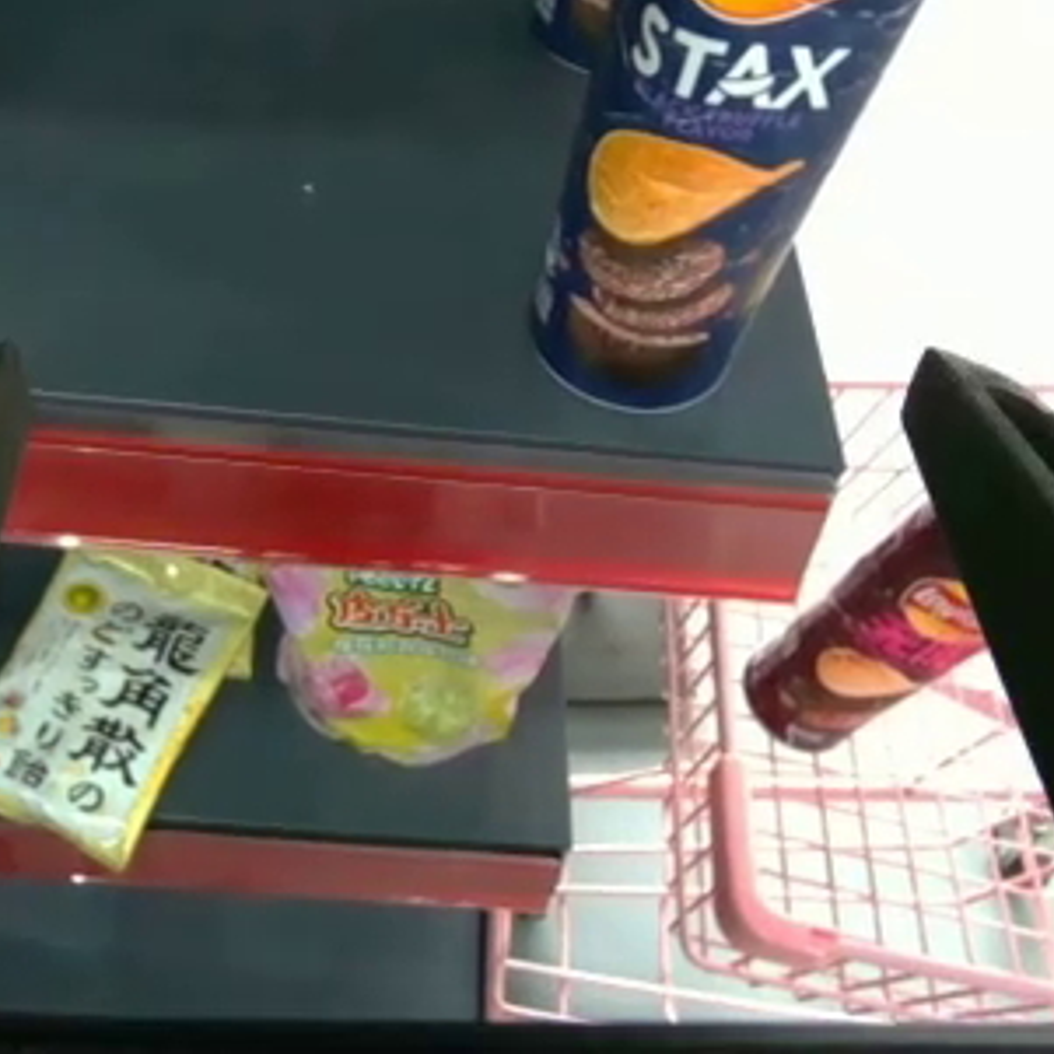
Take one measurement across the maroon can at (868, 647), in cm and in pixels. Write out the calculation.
True size ≈ 5.9 cm
Edge pixels: (830, 595), (905, 696)
Size in pixels = √((905 − 830)² + (696 − 595)²) = 126 px
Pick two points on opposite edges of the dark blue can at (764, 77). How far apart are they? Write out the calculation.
True size ≈ 5.9 cm
Edge pixels: (613, 8), (852, 118)
Size in pixels = √((852 − 613)² + (118 − 8)²) = 263 px
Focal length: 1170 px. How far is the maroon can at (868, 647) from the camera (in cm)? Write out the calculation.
Distance from the camera = focal length × true size ÷ size in pixels = 1170 × 5.9 ÷ 126 = 54.8 cm
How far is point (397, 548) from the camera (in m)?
0.354
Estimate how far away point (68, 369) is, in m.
0.346
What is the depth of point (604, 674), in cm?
123.4
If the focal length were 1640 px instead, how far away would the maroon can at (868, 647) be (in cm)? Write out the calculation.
Distance from the camera = focal length × true size ÷ size in pixels = 1640 × 5.9 ÷ 126 = 76.8 cm
